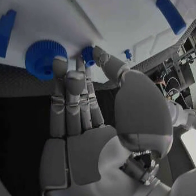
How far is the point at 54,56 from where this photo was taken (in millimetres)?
76

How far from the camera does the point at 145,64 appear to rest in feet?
1.12

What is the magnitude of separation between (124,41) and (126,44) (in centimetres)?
1.6

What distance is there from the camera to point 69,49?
0.317ft

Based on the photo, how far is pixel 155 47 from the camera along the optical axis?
0.17 m

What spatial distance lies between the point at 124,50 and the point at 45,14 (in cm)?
15.4

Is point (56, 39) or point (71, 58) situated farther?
point (71, 58)

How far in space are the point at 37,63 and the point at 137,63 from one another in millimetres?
318

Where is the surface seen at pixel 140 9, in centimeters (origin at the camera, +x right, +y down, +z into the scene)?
(4.9, -8.1, 5.4)

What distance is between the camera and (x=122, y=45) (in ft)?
0.42

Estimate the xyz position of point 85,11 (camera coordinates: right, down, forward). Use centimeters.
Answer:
(-1.2, -5.6, 4.5)

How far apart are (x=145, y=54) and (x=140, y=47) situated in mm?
82

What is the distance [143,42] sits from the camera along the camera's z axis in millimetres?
129

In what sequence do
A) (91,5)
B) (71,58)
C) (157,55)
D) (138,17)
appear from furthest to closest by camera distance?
(157,55) → (71,58) → (138,17) → (91,5)

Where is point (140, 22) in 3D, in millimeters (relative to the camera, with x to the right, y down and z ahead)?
(60, -86, 76)

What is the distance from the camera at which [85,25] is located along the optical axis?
0.231ft

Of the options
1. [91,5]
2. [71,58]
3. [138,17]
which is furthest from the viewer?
[71,58]

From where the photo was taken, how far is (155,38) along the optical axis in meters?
0.12

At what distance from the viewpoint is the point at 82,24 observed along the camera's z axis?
0.07 m

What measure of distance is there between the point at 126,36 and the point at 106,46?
37 millimetres

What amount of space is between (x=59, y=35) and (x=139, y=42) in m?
0.15

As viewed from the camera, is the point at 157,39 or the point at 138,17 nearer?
the point at 138,17

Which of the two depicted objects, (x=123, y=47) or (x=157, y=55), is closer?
(x=123, y=47)
